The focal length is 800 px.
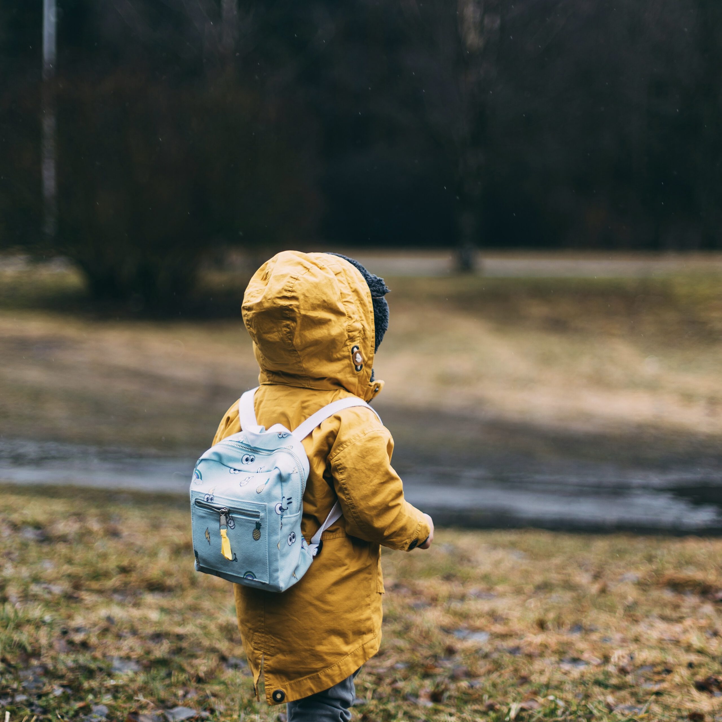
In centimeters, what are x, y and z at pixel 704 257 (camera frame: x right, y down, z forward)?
(1010, -305, 2339)

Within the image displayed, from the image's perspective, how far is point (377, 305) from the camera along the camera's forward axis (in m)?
2.44

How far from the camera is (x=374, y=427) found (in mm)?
2225

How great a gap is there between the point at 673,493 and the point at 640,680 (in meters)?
4.78

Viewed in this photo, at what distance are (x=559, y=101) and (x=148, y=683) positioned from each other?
19.1 m

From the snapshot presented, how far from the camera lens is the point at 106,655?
3.59 m

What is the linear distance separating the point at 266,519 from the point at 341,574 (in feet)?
1.08

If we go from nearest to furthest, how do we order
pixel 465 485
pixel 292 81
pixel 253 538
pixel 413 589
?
pixel 253 538, pixel 413 589, pixel 465 485, pixel 292 81

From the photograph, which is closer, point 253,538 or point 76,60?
point 253,538

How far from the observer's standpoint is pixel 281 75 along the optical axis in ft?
67.4

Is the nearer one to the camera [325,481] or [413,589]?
[325,481]

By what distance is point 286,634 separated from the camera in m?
2.25

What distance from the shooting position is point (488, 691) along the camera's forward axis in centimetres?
342

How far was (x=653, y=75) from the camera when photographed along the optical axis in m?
20.7

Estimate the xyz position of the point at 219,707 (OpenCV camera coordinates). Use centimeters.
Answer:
(-57, 140, 321)

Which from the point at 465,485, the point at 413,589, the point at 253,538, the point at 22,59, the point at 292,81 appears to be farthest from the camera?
the point at 292,81

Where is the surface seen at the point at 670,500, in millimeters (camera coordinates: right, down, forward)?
(2957, 1328, 7598)

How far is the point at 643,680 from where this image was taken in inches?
135

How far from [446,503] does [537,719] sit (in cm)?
424

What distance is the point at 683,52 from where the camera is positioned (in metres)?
20.0

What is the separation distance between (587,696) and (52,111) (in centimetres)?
1495

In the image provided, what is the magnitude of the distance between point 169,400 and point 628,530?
7046 millimetres
